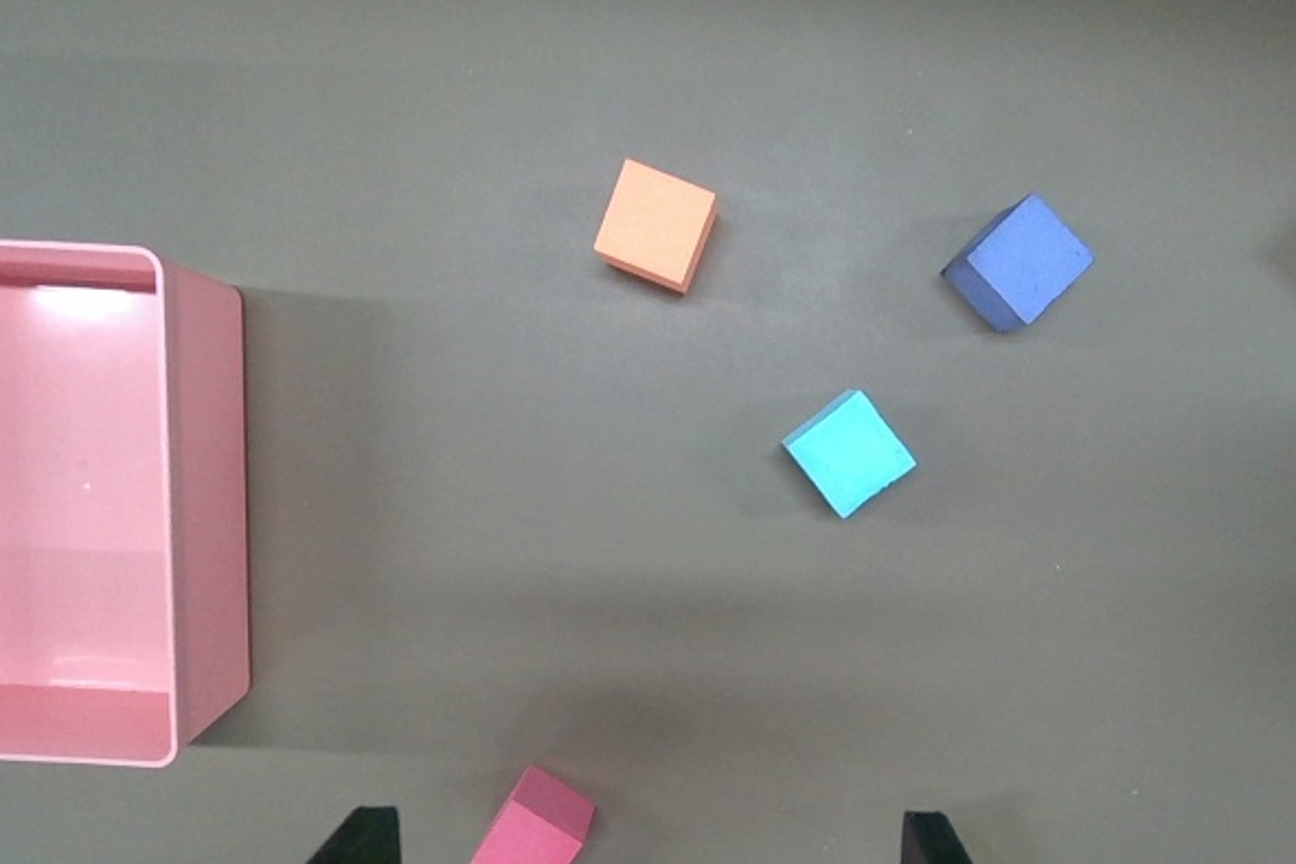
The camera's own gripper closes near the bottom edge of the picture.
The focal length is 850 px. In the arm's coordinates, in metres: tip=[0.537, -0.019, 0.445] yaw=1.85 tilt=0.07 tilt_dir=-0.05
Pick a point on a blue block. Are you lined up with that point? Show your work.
Blue block: at (849, 455)
Spot straight below the gripper: (709, 498)
Gap right in the image ≈ 0.092 m
Gap up in the image ≈ 0.036 m
Image right, in the arm's axes = (cos(yaw), sin(yaw)) = (cos(1.85), sin(1.85)) = (-0.276, 0.961)
Image up, in the arm's axes = (-sin(yaw), cos(yaw)) = (-0.961, -0.276)
Move = gap right · image right + gap up · image up = 0.092 · (-0.276, 0.961) + 0.036 · (-0.961, -0.276) = (-0.060, 0.078) m
Target = tip + move = (0.537, -0.019) + (-0.060, 0.078) = (0.477, 0.059) m
Distance to move = √((-0.060)² + 0.078²) = 0.098 m
Lined up (within 0.02 m)? 0.098 ≥ 0.02, so no
